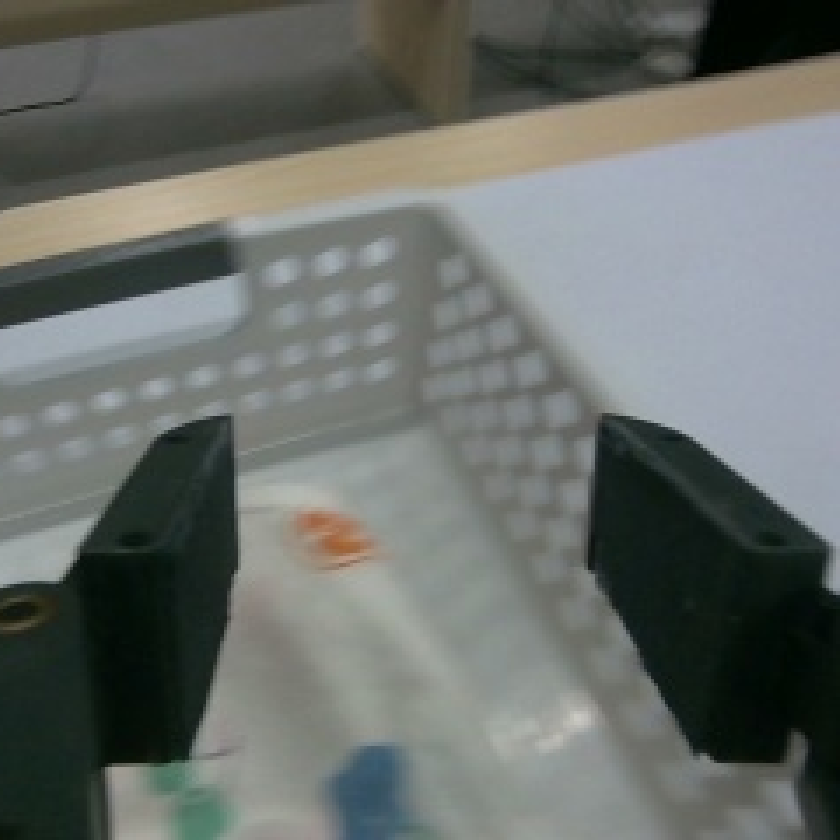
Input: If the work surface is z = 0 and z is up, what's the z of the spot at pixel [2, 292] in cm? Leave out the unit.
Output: 8.1
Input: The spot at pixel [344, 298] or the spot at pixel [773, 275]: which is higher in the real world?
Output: spot at pixel [344, 298]
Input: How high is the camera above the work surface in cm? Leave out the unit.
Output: 20.5
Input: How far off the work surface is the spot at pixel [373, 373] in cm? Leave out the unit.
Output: 2.4
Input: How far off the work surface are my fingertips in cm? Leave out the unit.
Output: 11.7
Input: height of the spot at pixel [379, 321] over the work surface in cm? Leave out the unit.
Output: 4.6
